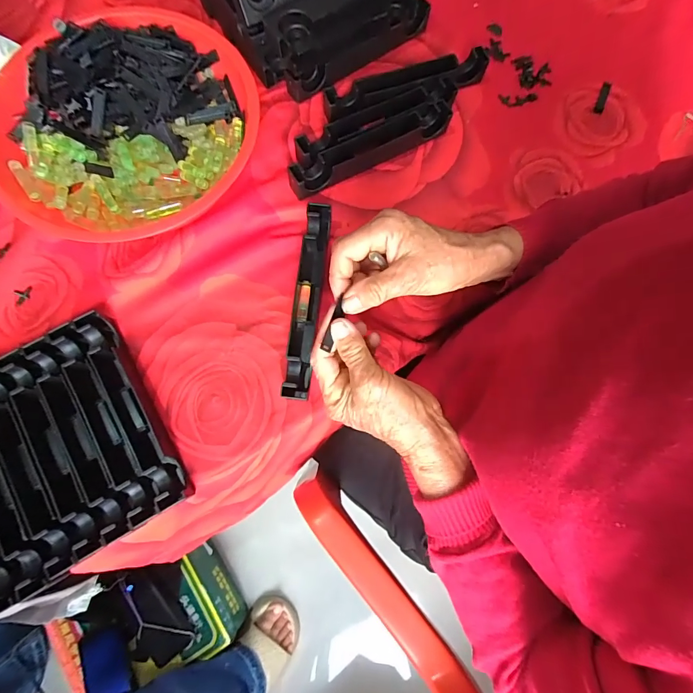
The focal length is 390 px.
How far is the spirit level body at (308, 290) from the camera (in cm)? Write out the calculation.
Opposite edges: (322, 203), (294, 399)
Real size: about 19.5 cm
Size in pixels = sqrt((322 - 294)^2 + (399 - 203)^2) = 198 px
Distance = focal length * real size / size in pixels = 390 * 19.5 / 198 = 38.4 cm
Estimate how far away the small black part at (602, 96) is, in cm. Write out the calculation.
Opposite edges: (609, 82), (596, 114)
Real size: about 4.2 cm
Size in pixels = sqrt((609 - 596)^2 + (114 - 82)^2) = 35 px
Distance = focal length * real size / size in pixels = 390 * 4.2 / 35 = 46.8 cm
